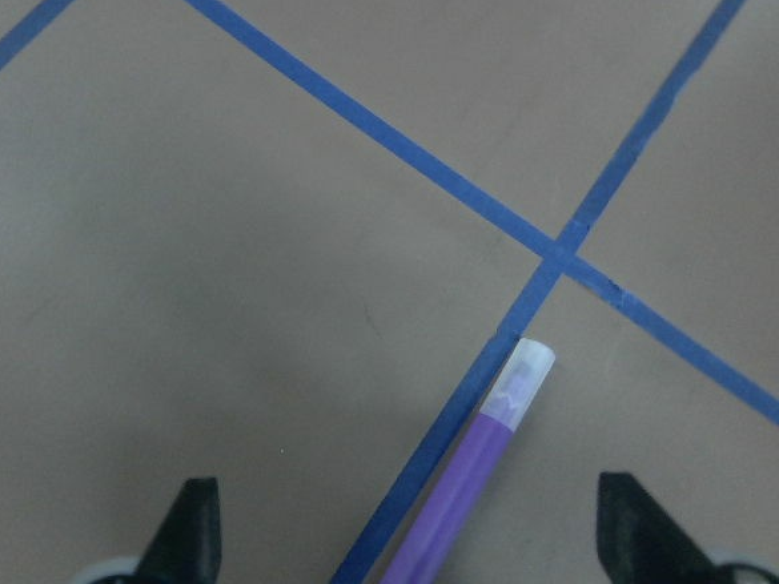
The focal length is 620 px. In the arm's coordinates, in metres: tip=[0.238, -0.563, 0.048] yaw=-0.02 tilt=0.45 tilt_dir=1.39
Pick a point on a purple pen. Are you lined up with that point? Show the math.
Purple pen: pixel (425, 547)
Spot straight below the gripper: (379, 486)
Error right in the picture ~ 0.015 m
Error up in the picture ~ -0.020 m
Picture right, in the arm's axes = (cos(yaw), sin(yaw)) = (cos(-0.02), sin(-0.02)) = (1.000, -0.020)
Picture up, in the arm's axes = (-sin(yaw), cos(yaw)) = (0.020, 1.000)
Move = error right * picture right + error up * picture up = 0.015 * (1.000, -0.020) + (-0.020) * (0.020, 1.000) = (0.015, -0.020) m
New position = tip + move = (0.238, -0.563) + (0.015, -0.020) = (0.253, -0.583) m
Length of the move = sqrt(0.015**2 + (-0.020)**2) = 0.025 m
Lined up (within 0.02 m)? 0.025 >= 0.02, so no
